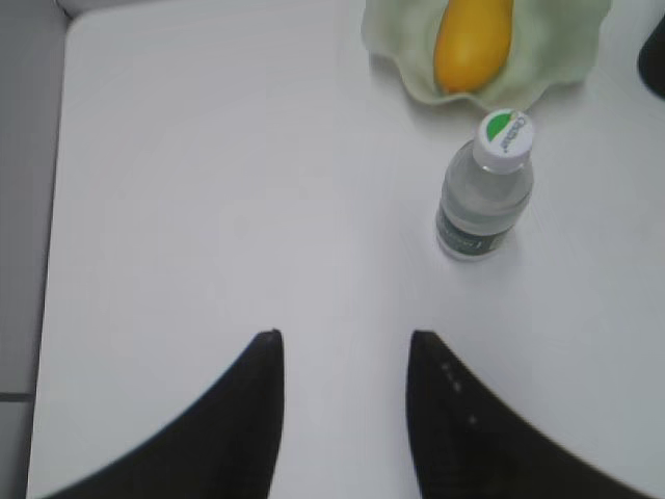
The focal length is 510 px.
How far is the spot at pixel (180, 38) from me, looking through this camera, in millimeters? Roughly is fine. Write numbers in words.
five hundred forty-two millimetres

How far is the bottle located at (484, 188) from me, looking through this camera, in millimeters? Roughly is fine. Write numbers in words.
three hundred twenty-six millimetres

How far is the spot at pixel (505, 419) from me, looking through this camera, in millimeters? Roughly is fine. Write numbers in words.
eighty-one millimetres

How far is the spot at pixel (336, 16) from me, looking through this camera, in millimeters? Roughly is fine. Write numbers in words.
five hundred twenty-seven millimetres

How far is the spot at pixel (473, 219) from me, looking through this camera, in millimeters? Roughly is fine. Write numbers in words.
three hundred fifty-one millimetres

How far is the spot at pixel (113, 229) from me, looking through this camera, in millimeters? Roughly is fine. Write numbers in words.
four hundred eighty-eight millimetres

The spot at pixel (186, 285) is less than 200 millimetres from camera, true? (yes/no)
no

